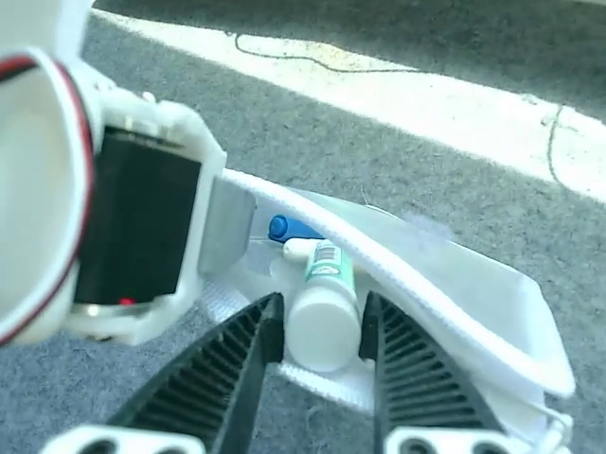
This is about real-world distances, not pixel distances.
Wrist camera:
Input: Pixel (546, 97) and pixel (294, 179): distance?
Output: approx. 208 millimeters
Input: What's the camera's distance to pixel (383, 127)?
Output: approx. 356 millimeters
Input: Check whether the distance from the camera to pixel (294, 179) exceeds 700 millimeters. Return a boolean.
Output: false
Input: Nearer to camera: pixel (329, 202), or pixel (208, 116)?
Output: pixel (329, 202)
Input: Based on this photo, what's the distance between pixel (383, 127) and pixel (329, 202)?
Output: approx. 81 millimeters
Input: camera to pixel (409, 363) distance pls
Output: approx. 98 millimeters
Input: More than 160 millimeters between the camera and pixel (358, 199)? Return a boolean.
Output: true
